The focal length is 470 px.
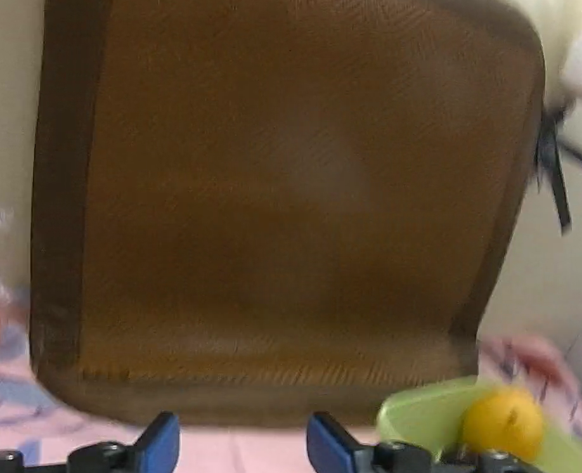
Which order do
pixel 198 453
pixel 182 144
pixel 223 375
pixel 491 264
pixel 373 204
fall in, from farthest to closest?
pixel 491 264 > pixel 373 204 > pixel 223 375 > pixel 182 144 > pixel 198 453

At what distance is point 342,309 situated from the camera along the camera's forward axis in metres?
0.362

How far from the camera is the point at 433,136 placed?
13.16 inches

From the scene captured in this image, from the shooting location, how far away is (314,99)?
29.7 cm

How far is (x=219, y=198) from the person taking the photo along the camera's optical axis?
302 mm

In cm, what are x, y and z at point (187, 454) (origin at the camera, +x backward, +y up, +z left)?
(-23.5, -11.9, 5.6)

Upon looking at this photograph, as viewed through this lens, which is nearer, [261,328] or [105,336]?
[105,336]

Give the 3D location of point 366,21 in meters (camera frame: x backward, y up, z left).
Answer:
(-0.286, 0.143, -0.051)

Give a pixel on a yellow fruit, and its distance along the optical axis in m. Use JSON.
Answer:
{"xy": [502, 428], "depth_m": 0.279}

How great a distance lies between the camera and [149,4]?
243 millimetres

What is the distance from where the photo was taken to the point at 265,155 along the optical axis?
0.301 m

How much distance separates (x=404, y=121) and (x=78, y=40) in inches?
8.62

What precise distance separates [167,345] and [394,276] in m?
0.182

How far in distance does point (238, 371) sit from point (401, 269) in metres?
0.151

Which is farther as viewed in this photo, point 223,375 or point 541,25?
point 541,25

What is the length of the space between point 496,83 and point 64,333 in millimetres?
371

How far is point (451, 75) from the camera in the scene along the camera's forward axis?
1.052 feet

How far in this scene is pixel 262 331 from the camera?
0.343 m

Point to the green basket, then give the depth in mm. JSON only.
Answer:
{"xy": [420, 408], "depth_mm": 285}
